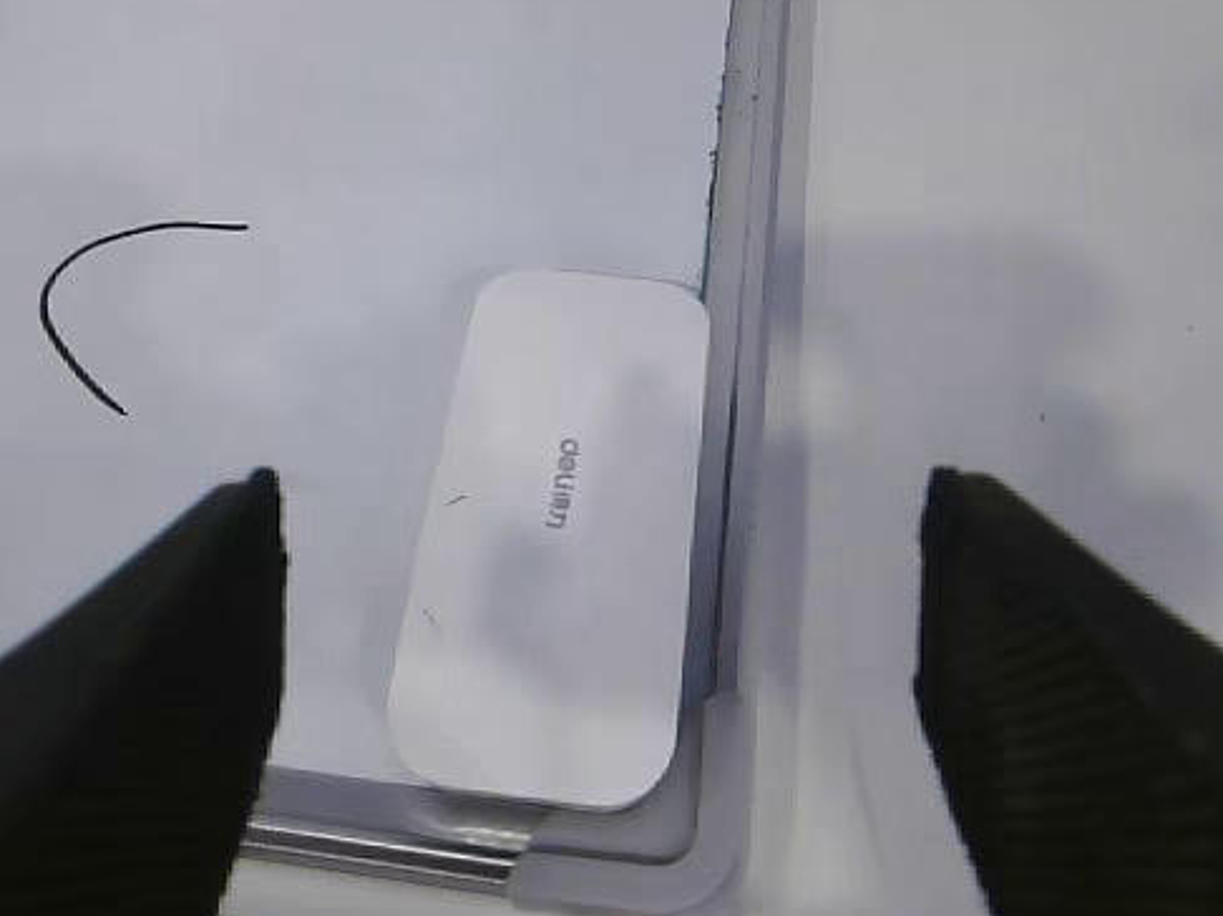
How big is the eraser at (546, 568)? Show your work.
True size: about 13.1 cm
Edges: (523, 796), (578, 273)
Apparent size = sqrt((578 - 523)^2 + (796 - 273)^2) = 526 px
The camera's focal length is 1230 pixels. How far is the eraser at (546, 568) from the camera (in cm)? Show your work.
Depth = focal length * true size / apparent size = 1230 * 13.1 / 526 = 30.6 cm
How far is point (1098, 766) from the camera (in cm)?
8.5
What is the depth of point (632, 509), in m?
0.282
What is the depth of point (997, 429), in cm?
33.8
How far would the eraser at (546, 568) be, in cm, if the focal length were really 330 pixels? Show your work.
Depth = focal length * true size / apparent size = 330 * 13.1 / 526 = 8.2 cm
